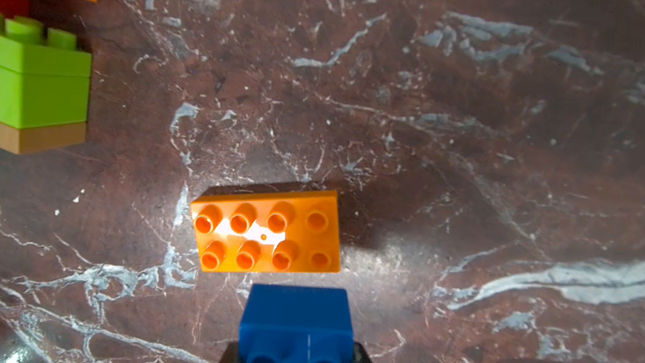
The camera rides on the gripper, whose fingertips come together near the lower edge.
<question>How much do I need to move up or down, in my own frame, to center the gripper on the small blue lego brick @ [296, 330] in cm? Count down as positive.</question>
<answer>-1.7</answer>
